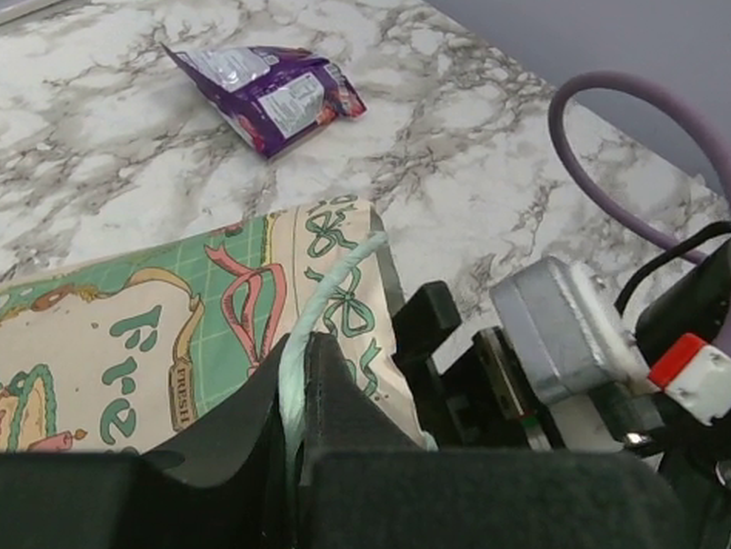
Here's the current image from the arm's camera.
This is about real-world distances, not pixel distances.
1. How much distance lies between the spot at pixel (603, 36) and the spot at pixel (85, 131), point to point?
Around 59.1 centimeters.
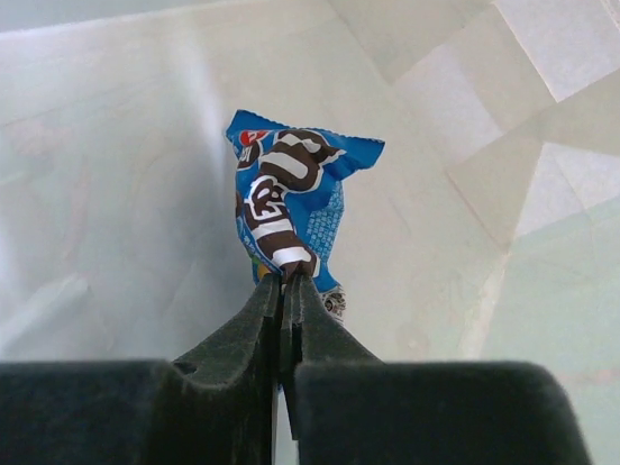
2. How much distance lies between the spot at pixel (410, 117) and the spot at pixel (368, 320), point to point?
Around 13.6 centimeters.
